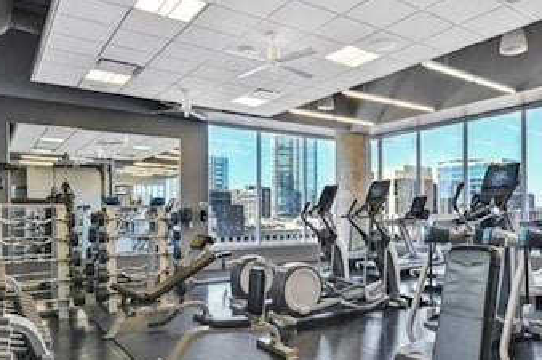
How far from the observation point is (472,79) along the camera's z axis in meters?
7.31

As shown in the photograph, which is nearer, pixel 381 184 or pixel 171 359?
pixel 171 359

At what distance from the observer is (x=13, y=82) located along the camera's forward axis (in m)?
7.66

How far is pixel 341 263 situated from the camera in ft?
21.0

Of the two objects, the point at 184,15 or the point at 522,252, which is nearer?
the point at 522,252

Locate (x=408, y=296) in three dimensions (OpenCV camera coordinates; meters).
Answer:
(1.96, 1.66, 6.32)

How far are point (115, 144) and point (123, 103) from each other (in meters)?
0.73

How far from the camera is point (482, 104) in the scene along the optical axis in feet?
26.9

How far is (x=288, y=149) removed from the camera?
432 inches

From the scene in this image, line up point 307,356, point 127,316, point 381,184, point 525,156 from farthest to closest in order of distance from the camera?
point 525,156, point 381,184, point 127,316, point 307,356

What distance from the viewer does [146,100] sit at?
893cm

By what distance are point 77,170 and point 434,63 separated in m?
6.13

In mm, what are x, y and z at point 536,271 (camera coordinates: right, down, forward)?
(4207, 1438, 6790)

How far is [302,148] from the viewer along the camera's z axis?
36.6ft

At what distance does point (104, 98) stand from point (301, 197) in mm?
4644

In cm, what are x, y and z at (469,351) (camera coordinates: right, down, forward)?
(63, 54, 137)

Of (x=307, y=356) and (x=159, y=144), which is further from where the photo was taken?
(x=159, y=144)

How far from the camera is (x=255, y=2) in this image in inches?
182

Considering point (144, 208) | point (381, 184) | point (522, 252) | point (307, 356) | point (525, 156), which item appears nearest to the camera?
point (522, 252)

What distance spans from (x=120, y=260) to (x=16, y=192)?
71.6 inches

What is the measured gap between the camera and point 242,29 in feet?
17.4

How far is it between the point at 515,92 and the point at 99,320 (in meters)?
6.92

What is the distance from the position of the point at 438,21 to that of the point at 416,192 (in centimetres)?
620
